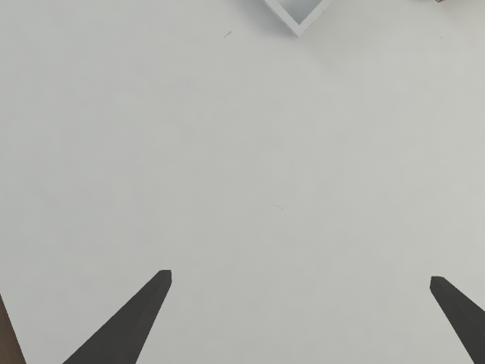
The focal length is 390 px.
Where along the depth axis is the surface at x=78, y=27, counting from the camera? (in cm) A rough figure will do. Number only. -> 26
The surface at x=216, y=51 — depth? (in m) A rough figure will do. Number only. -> 0.26
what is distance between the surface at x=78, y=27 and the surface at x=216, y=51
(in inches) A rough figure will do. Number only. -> 4
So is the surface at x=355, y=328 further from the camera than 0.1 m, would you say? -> Yes
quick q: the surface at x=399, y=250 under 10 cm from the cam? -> No
